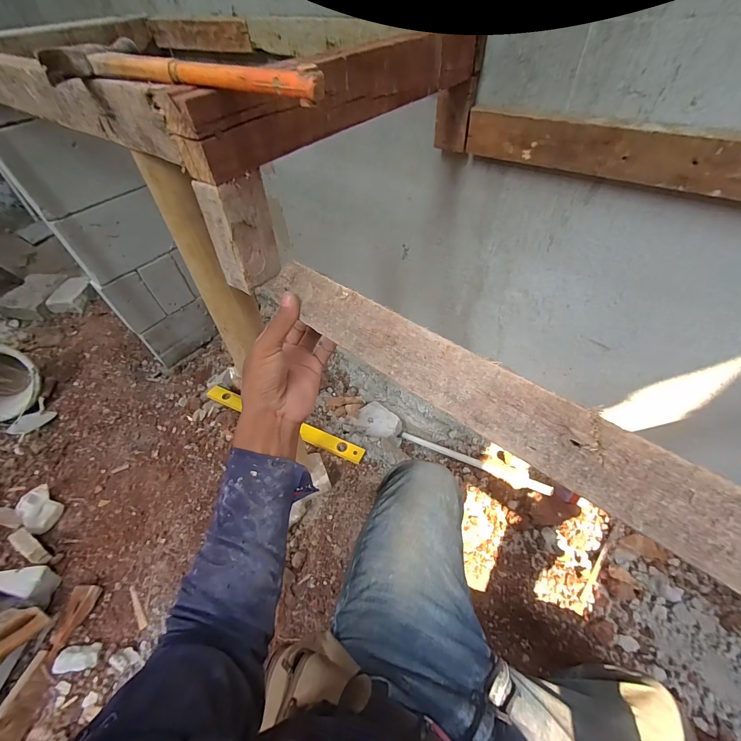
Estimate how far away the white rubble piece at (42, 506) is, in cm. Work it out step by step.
Opposite edges: (26, 530), (59, 502)
Physical span across the line of sight: about 12.0 cm
Span in the image = sqrt((59 - 26)^2 + (530 - 502)^2) = 43 px
Focal length: about 340 px
Depth = focal length * physical span / span in the image = 340 * 12.0 / 43 = 94.9 cm
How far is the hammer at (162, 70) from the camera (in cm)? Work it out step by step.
Opposite edges: (36, 56), (324, 81)
Physical span across the line of sight: about 21.4 cm
Span in the image = sqrt((324 - 36)^2 + (81 - 56)^2) = 289 px
Depth = focal length * physical span / span in the image = 340 * 21.4 / 289 = 25.2 cm
